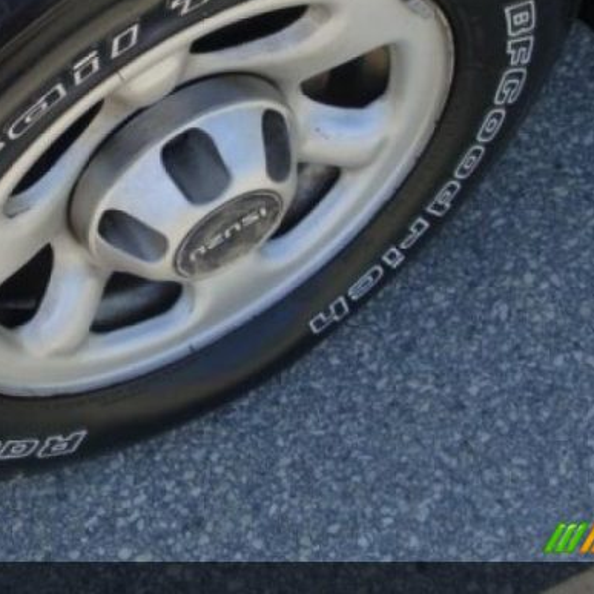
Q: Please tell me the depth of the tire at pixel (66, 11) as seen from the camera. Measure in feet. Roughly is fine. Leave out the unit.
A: 4
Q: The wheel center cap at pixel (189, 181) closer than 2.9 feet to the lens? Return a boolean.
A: false
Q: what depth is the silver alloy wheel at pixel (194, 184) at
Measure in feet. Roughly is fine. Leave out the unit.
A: 5
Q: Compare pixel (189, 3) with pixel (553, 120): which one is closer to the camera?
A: pixel (189, 3)
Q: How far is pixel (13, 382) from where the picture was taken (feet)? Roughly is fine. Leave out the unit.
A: 5
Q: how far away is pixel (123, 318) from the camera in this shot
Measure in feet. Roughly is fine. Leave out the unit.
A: 6
